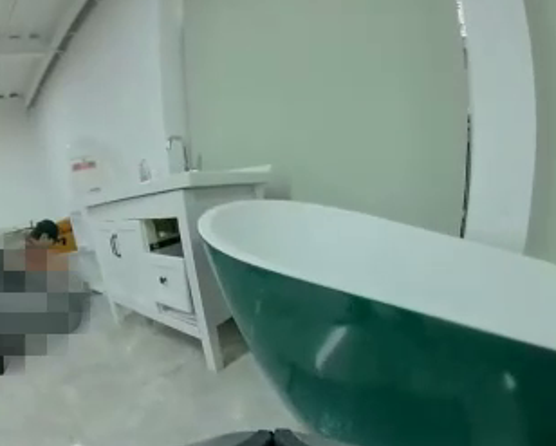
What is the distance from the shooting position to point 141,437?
0.659 m

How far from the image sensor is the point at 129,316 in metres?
1.611

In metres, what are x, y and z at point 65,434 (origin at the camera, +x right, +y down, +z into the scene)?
(-0.808, 0.716, 0.650)

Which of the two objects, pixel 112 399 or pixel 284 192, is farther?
pixel 284 192

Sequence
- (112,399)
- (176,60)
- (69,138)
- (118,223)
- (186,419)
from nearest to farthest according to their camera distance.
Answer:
(186,419) < (112,399) < (118,223) < (176,60) < (69,138)

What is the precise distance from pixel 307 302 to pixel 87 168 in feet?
7.844

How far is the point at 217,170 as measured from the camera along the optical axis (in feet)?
5.433

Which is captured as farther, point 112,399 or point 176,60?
point 176,60

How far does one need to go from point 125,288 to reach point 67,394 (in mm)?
608

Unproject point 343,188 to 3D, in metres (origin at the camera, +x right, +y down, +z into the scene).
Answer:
(0.294, -0.160, 1.239)

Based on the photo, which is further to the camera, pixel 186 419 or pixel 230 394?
pixel 230 394

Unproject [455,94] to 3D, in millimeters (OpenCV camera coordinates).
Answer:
(652, -517, 929)

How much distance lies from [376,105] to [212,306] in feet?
3.465

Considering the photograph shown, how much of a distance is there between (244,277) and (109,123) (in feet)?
7.409

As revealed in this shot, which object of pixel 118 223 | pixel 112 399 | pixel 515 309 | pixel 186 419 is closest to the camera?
pixel 515 309

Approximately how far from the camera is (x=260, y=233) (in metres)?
0.907

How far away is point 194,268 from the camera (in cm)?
95.4

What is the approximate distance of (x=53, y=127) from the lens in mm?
2942

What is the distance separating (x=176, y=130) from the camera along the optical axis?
1.698 m

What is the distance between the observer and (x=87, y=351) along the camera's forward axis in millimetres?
1212

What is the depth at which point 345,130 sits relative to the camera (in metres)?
1.198

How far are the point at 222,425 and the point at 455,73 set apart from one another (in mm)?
1520

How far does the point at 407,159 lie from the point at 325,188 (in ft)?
1.250
